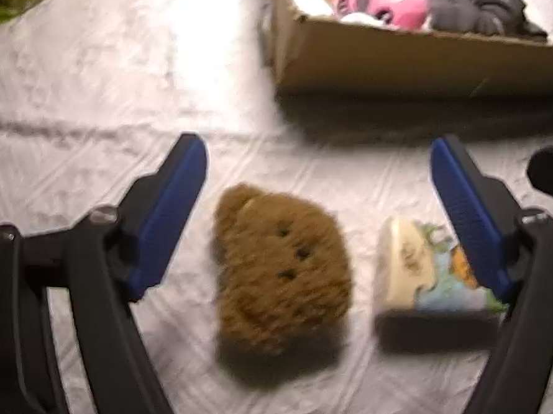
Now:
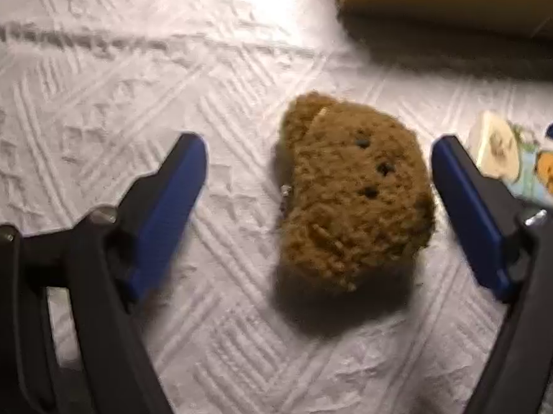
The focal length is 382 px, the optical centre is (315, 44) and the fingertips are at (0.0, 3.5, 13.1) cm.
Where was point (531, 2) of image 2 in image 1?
[465, 70]
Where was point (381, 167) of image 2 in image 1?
[299, 253]
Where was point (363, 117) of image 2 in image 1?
[283, 208]
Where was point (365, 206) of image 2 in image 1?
[284, 287]
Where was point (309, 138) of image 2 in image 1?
[237, 227]
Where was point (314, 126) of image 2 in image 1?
[241, 216]
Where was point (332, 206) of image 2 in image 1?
[256, 287]
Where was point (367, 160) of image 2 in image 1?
[286, 247]
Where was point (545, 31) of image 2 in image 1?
[486, 90]
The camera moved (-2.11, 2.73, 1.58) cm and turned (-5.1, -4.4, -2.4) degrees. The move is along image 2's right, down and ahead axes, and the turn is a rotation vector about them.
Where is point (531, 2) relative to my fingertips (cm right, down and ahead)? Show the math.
Match in image 1: (465, 70)
Lens distortion: too large to triangulate
Depth by eye ≈ 21.4 cm
Right of the camera ≈ 13.8 cm
Down from the camera ≈ -2.6 cm
Offset = (right, down, depth) − fingertips = (13.8, -2.6, 21.4) − (0.0, 3.5, 13.1) = (13.8, -6.1, 8.3) cm
Between the fingers? no
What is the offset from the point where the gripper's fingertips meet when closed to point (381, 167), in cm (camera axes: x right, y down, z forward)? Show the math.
Match in image 1: (299, 253)
Lens distortion: too large to triangulate
Depth by eye ≈ 12.4 cm
Right of the camera ≈ 2.3 cm
Down from the camera ≈ 4.2 cm
Offset = (right, down, depth) − fingertips = (2.3, 4.2, 12.4) − (0.0, 3.5, 13.1) = (2.3, 0.7, -0.7) cm
Between the fingers? maybe
